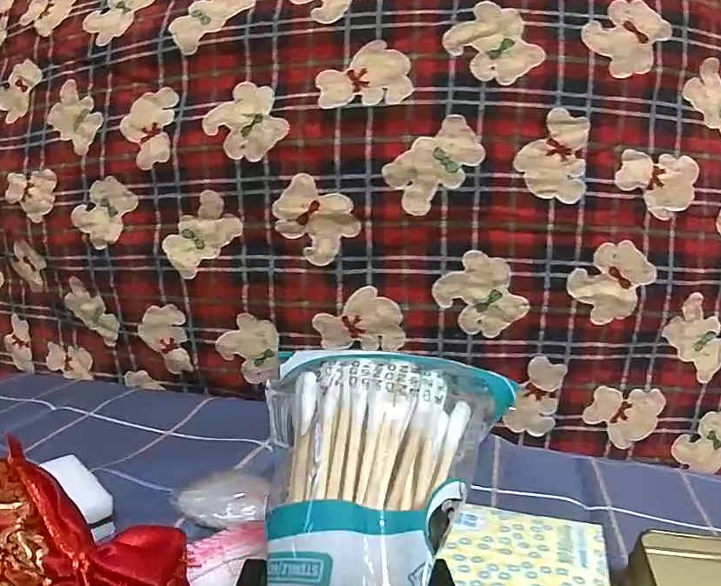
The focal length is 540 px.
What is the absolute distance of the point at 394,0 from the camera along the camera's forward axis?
0.399 metres

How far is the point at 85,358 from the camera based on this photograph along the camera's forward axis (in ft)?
1.791

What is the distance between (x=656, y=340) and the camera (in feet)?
1.357

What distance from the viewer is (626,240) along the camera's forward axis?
0.402 meters

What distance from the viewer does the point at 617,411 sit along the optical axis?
0.433 meters

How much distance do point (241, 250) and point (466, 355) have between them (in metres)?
0.211

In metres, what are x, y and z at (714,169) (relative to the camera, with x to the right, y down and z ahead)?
(0.293, -0.125, 0.377)

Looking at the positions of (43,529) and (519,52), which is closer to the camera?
(43,529)

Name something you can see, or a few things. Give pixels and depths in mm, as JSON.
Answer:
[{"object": "red bear-print quilt", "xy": [420, 94], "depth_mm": 406}, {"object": "yellow patterned packet", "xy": [535, 585], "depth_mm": 170}]

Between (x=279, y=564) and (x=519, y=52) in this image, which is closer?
(x=279, y=564)

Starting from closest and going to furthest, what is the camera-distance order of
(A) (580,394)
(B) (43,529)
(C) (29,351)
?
(B) (43,529) → (A) (580,394) → (C) (29,351)

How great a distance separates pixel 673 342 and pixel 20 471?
46.8cm

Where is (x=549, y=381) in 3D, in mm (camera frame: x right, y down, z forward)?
(162, 70, 437)

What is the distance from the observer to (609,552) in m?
0.280

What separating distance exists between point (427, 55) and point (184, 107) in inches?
8.28

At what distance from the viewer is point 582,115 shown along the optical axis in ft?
1.274

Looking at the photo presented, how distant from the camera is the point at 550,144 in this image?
39.7cm

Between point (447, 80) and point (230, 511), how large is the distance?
1.138 ft
